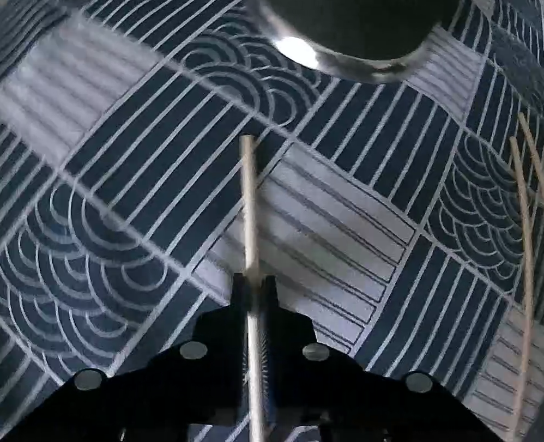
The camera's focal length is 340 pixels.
nearest pick (the surface at (483, 59), the surface at (64, 167)):
surface at (64, 167)
camera-to-pale chopstick near (250, 233) distance (inches):
5.3
